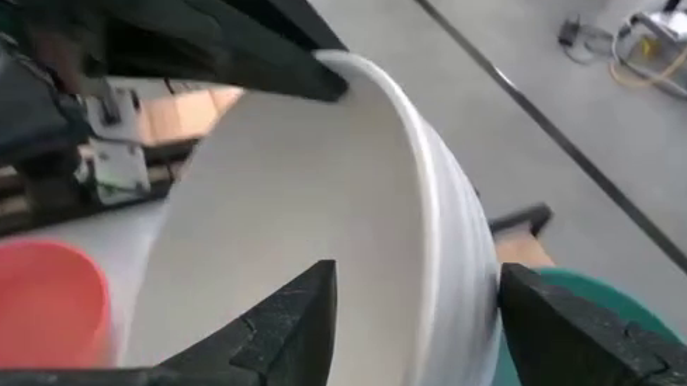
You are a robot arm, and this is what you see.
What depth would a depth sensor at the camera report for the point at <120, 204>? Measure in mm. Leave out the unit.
532
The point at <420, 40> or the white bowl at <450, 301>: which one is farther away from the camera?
point at <420, 40>
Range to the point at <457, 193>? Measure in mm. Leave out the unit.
96
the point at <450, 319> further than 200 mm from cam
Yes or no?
No
